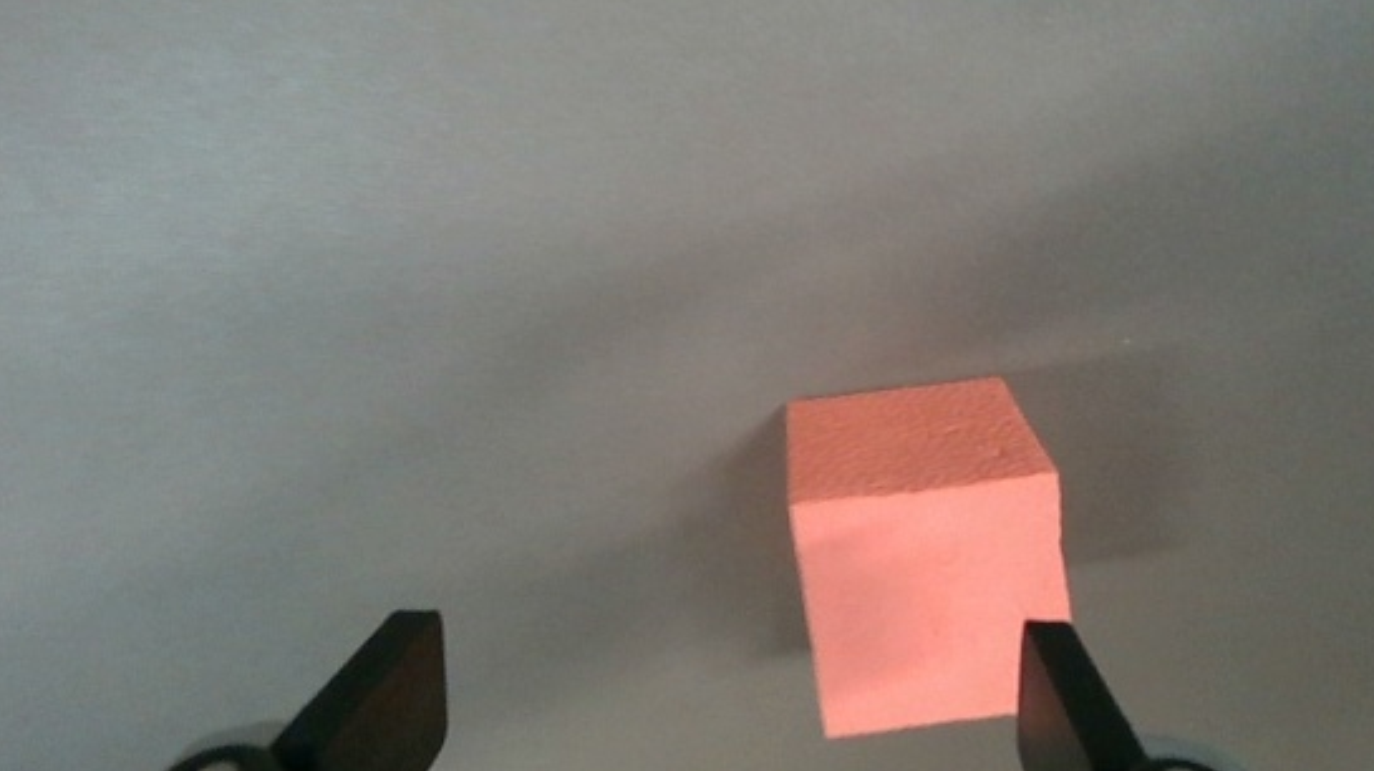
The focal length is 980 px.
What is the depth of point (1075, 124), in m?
0.244
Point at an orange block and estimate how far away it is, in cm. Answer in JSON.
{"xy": [923, 490], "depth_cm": 20.9}
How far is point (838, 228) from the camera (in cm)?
25.2
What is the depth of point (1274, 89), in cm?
24.1
